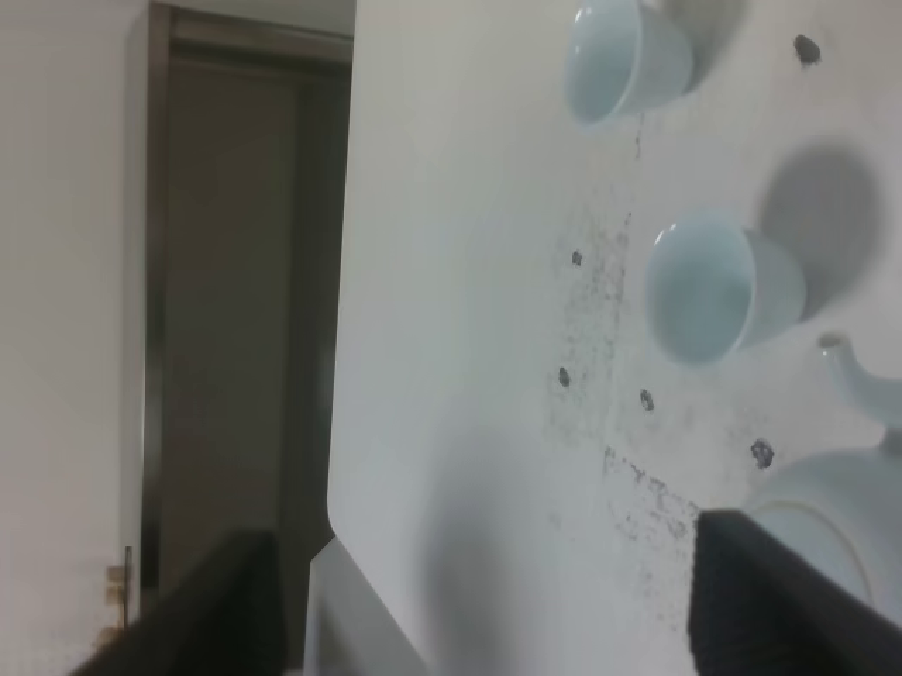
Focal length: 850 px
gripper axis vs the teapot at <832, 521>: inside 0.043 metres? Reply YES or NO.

NO

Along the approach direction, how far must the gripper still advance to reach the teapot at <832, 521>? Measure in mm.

71 millimetres

